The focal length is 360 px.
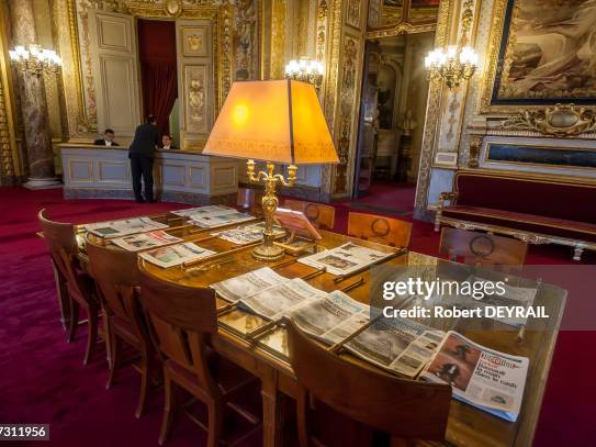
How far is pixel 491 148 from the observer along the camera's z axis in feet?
16.4

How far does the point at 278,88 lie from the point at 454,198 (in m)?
4.27

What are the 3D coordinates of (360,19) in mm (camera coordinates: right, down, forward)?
(1119, -3637, 6408)

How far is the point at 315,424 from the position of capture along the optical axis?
3.81 ft

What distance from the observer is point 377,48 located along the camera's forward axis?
7182 millimetres

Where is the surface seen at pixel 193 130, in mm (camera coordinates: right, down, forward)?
(-2224, -1997, 7815)

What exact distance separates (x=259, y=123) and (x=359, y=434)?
1.22 metres

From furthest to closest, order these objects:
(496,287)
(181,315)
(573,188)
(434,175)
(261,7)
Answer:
(261,7)
(434,175)
(573,188)
(496,287)
(181,315)

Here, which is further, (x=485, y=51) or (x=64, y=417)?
(x=485, y=51)

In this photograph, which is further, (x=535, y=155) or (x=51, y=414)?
(x=535, y=155)

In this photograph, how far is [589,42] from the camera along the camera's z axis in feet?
13.9

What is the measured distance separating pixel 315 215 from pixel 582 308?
244 centimetres

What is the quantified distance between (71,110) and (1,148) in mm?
1473

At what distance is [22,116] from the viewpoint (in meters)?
7.18

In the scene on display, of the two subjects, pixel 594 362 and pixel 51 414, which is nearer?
pixel 51 414

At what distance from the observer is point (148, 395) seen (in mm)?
1777

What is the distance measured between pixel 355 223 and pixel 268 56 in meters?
5.78

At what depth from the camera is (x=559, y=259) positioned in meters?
4.22

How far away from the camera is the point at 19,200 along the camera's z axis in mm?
6122

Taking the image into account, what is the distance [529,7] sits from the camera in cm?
451

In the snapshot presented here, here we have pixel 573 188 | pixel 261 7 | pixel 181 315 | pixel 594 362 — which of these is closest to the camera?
pixel 181 315

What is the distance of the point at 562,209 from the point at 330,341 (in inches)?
184

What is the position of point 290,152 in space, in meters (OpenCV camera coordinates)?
(-0.03, -0.29, 1.46)
